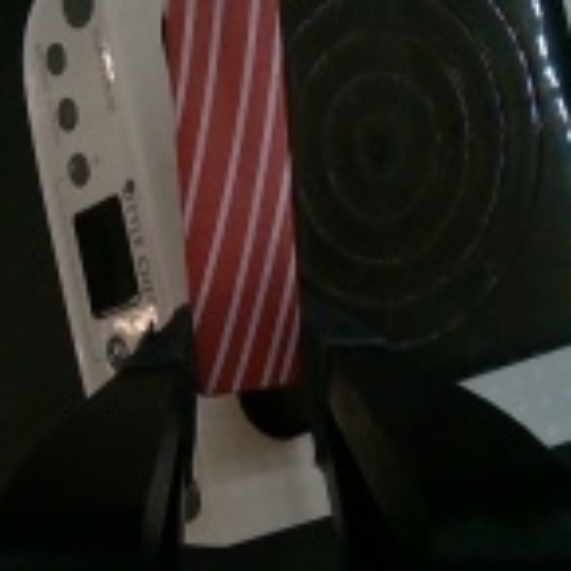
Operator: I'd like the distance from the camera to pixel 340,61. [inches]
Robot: About 7.6 in.
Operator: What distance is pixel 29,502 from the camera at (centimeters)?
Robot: About 7.5 cm.
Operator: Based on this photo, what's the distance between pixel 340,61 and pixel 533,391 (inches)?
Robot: Best guess: 3.7 in.
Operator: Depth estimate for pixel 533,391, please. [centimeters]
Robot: I'd say 18.8 cm.
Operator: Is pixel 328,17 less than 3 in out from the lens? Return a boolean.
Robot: false
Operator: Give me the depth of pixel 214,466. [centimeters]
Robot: Depth: 19.8 cm.
